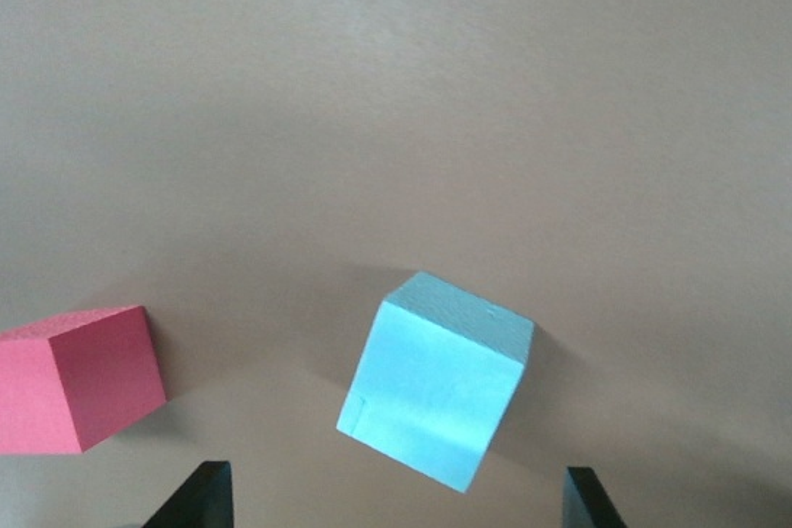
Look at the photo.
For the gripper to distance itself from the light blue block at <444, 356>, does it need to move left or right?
Left
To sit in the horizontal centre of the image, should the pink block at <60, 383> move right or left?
Right
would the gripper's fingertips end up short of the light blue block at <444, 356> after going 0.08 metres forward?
Nope
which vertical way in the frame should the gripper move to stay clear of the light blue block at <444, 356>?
Down
